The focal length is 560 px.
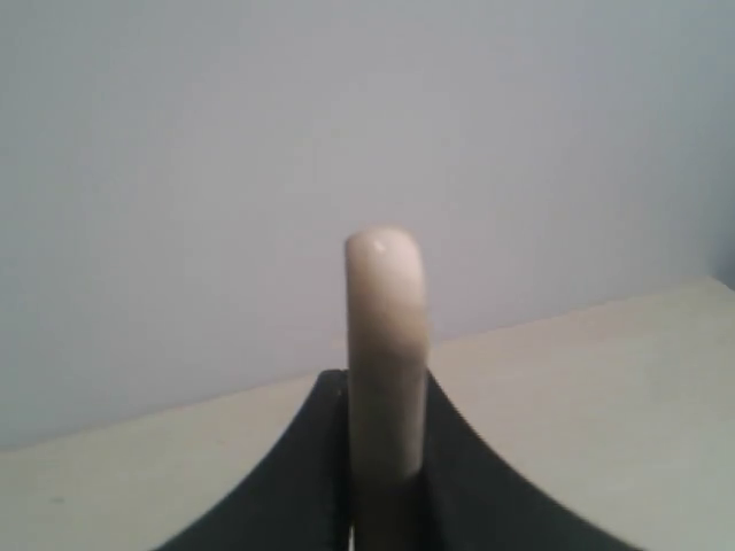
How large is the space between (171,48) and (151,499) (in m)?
0.301

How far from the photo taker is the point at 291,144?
14.89 inches

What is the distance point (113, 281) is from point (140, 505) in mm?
156

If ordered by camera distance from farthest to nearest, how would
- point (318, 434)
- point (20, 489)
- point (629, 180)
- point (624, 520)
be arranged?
point (629, 180)
point (20, 489)
point (624, 520)
point (318, 434)

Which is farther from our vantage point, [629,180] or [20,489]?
[629,180]

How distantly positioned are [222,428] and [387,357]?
0.410 metres

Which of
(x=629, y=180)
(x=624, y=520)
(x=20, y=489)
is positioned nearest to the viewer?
(x=624, y=520)

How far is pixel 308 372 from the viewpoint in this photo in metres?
0.488

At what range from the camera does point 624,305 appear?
1.800 feet

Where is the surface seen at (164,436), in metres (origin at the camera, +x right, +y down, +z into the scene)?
(-0.158, 0.144, 0.448)

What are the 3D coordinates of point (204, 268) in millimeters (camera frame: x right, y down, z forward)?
(-117, 11, 413)

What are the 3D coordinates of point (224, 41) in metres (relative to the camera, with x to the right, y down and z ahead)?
(-0.082, -0.124, 0.332)

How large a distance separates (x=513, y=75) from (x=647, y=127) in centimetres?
13.1

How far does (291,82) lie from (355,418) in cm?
30.6

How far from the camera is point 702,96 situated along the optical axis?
17.51 inches

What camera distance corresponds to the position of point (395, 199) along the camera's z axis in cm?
42.1

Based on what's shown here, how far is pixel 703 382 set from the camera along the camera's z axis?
17.90 inches

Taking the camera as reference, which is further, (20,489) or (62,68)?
(20,489)

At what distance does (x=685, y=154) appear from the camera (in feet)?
1.543

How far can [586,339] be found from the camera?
51.0 cm

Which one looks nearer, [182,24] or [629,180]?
[182,24]

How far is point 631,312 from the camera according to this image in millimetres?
538

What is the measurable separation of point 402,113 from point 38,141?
0.227m
